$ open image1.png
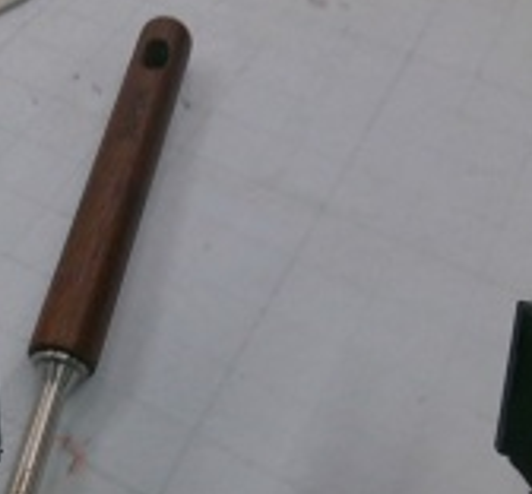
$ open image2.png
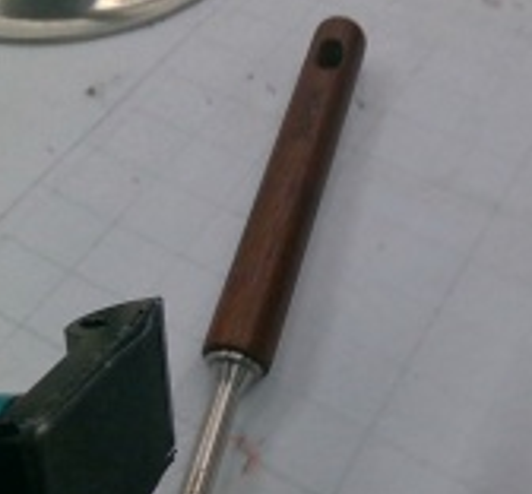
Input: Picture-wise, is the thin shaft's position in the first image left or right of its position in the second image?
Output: left
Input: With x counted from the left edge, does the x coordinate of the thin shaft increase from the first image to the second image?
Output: yes
